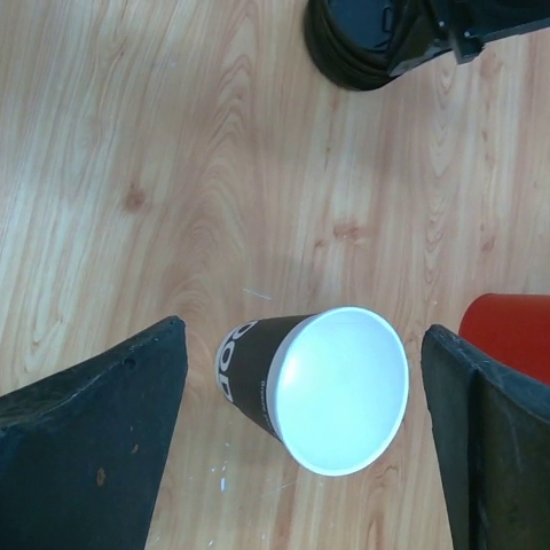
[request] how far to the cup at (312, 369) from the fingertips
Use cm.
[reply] 11
